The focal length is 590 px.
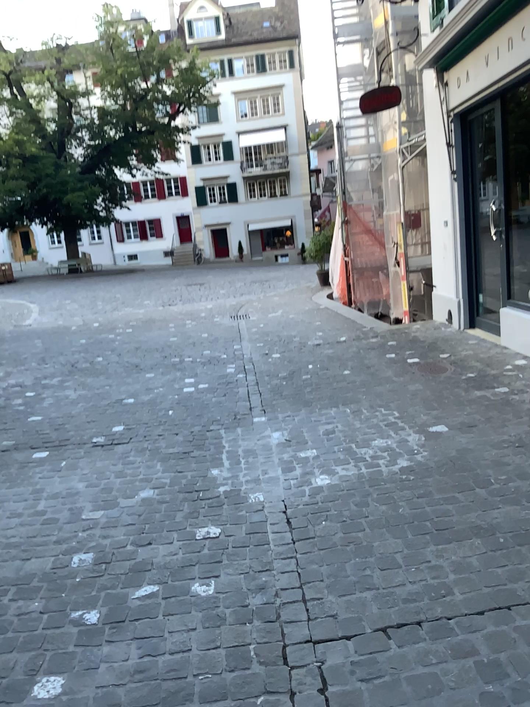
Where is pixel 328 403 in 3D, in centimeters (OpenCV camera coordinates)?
(50, 44, 451)

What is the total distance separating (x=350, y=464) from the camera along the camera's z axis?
334 cm

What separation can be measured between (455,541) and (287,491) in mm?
960

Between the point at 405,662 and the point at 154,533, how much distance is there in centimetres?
137

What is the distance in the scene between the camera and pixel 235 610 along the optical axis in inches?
84.5

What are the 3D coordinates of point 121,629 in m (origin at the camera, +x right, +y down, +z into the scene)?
(-0.51, 1.01, 2.09)

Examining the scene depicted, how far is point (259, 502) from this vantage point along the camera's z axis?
118 inches

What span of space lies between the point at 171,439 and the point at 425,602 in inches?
92.7

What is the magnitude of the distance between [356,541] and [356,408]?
6.02 ft

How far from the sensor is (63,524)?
2.94 m

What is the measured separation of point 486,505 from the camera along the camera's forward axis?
8.68 ft

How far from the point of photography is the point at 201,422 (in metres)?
4.37

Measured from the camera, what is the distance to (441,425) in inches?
146

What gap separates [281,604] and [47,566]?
1090 mm

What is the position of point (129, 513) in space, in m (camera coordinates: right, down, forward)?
(-0.68, 0.86, 2.99)

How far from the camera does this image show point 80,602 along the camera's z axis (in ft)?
7.45

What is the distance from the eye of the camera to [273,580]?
2.32 meters
